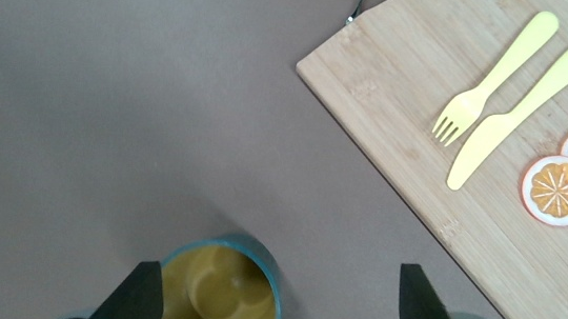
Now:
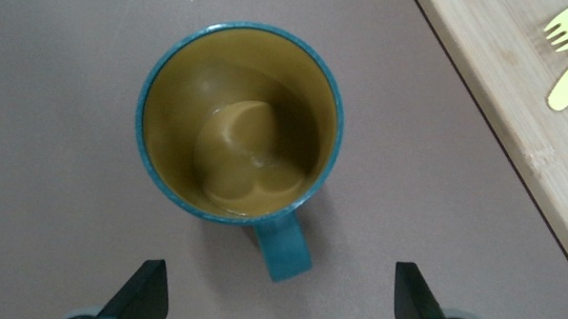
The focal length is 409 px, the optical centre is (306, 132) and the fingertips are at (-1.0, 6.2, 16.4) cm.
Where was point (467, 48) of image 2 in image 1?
[377, 155]
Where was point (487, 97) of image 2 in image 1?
[400, 191]
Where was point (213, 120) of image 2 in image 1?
[197, 260]
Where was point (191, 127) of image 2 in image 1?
[183, 283]
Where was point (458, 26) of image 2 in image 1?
[367, 139]
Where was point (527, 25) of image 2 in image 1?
[422, 122]
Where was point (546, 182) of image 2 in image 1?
[456, 249]
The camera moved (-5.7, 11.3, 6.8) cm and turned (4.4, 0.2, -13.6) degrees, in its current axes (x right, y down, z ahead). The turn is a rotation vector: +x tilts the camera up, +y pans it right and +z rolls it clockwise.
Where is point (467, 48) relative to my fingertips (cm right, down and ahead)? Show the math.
Same point in image 1: (377, 155)
Lens distortion: small
Corrected for the turn = (377, 155) rotated by (-4.4, -0.2, 13.6) degrees = (365, 202)
Shift in y = 202 − 48 = 154 px
Pixels from centre = 202 − 132 = 70 px
Depth = (focal length × move down − pixels from centre × move ahead) ÷ shift = (409 × 11.3 − 70 × 6.8) ÷ 154 = (4621.7 − 476) ÷ 154 = 4145.7 ÷ 154 = 26.9 cm
Right of the camera = (x − centre x) × depth ÷ focal length = (467 − 306) × 26.9 ÷ 409 = 10.6 cm
Down from the camera = (y − centre y) × depth ÷ focal length = (48 − 132) × 26.9 ÷ 409 = -5.5 cm
Offset = (right, down, depth) − fingertips = (10.6, -5.5, 26.9) − (-1.0, 6.2, 16.4) = (11.6, -11.7, 10.5) cm
Between the fingers? no
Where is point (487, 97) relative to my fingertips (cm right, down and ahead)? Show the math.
Same point in image 1: (400, 191)
Lens distortion: small
Corrected for the turn = (400, 191) rotated by (-4.4, -0.2, 13.6) degrees = (380, 244)
Shift in y = 244 − 97 = 147 px
Pixels from centre = 244 − 132 = 112 px
Depth = (focal length × move down − pixels from centre × move ahead) ÷ shift = (409 × 11.3 − 112 × 6.8) ÷ 147 = (4621.7 − 761.6) ÷ 147 = 3860.1 ÷ 147 = 26.3 cm
Right of the camera = (x − centre x) × depth ÷ focal length = (487 − 306) × 26.3 ÷ 409 = 11.6 cm
Down from the camera = (y − centre y) × depth ÷ focal length = (97 − 132) × 26.3 ÷ 409 = -2.3 cm
Offset = (right, down, depth) − fingertips = (11.6, -2.3, 26.3) − (-1.0, 6.2, 16.4) = (12.6, -8.5, 9.9) cm
Between the fingers? no
